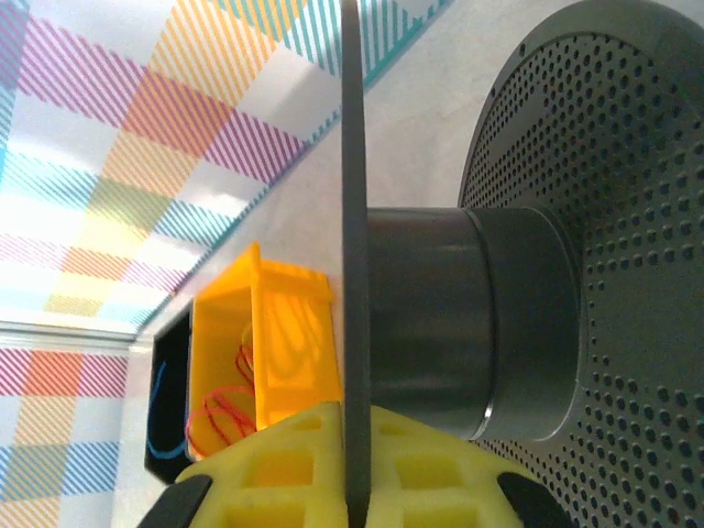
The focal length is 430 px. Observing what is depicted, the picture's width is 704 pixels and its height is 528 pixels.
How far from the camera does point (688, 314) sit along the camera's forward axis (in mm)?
88

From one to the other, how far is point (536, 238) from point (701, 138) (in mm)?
54

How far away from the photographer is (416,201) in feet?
1.048

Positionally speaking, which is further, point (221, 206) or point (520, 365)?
point (221, 206)

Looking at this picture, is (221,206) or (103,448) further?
(103,448)

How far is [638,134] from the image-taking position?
100mm

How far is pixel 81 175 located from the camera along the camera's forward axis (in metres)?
0.500

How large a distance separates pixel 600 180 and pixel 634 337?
4.1cm

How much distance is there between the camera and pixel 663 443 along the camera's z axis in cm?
9.3

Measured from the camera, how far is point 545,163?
13.9 cm

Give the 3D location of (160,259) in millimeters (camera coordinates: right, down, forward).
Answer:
(-293, -10, 676)

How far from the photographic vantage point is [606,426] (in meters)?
0.111

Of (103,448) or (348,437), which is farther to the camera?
(103,448)

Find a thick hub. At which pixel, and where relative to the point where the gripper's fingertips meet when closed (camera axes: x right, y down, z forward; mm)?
[462,319], offset (33, -19, 35)

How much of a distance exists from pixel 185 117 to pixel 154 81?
46 mm

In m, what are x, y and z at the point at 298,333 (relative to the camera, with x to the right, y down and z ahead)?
(-0.037, 0.052, 0.331)

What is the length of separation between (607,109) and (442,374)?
3.28 inches

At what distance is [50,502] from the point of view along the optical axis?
29.78 inches
